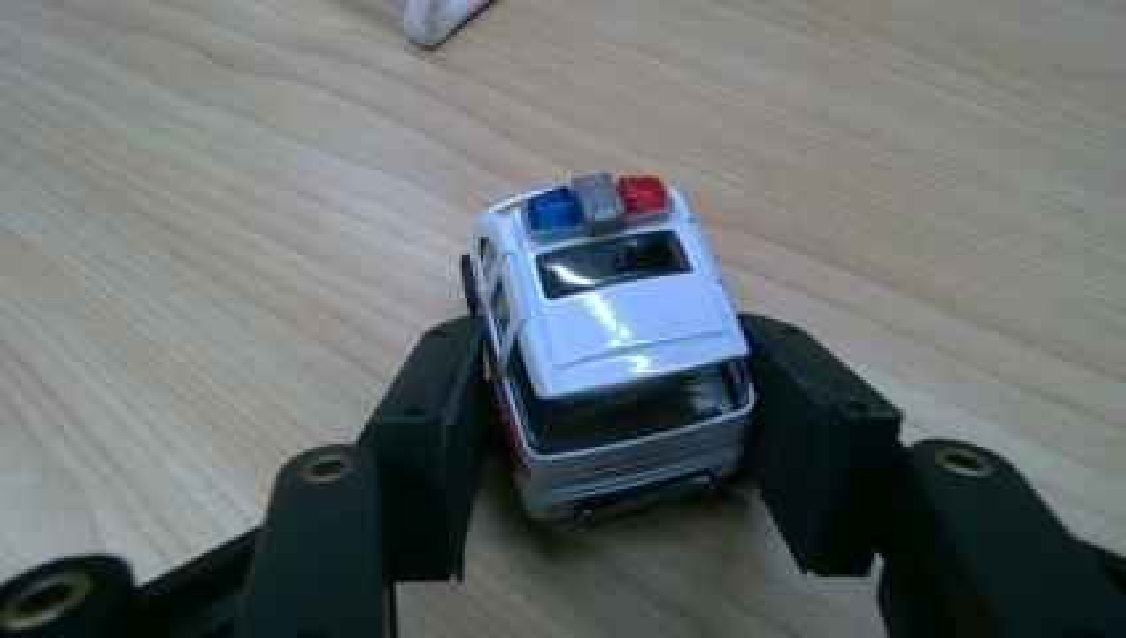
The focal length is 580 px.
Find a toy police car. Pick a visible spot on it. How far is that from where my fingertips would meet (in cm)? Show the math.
Where the fingertips would meet: pixel (607, 352), depth ≈ 11.2 cm
Toy police car: pixel (614, 346), depth ≈ 7.7 cm
Ahead = object depth - fingertip depth = 7.7 - 11.2 = -3.5 cm
Right of the fingertips ≈ -0.2 cm
Down from the fingertips ≈ -0.3 cm
Distance = sqrt(ahead^2 + right^2 + down^2) = sqrt((-3.5)^2 + (-0.2)^2 + (-0.3)^2) = 3.5 cm
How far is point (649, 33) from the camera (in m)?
0.17
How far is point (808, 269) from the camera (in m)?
0.13
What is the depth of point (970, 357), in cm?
11.8
